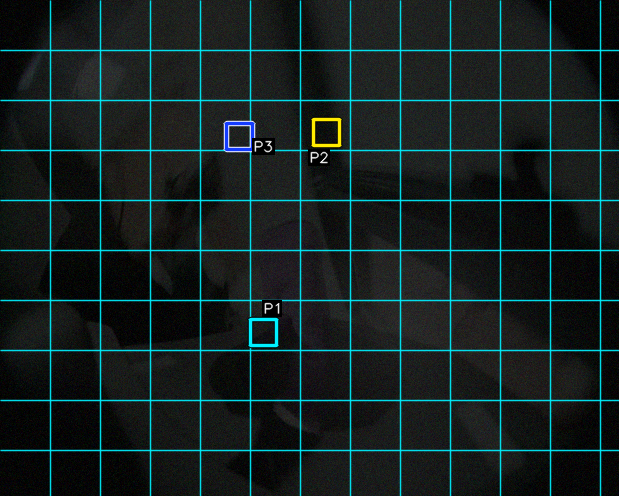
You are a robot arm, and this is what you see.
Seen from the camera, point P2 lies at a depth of 12.9 inches.
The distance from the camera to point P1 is 3.0 inches.
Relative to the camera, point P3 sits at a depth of 14.4 inches.
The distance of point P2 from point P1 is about 17.2 inches.
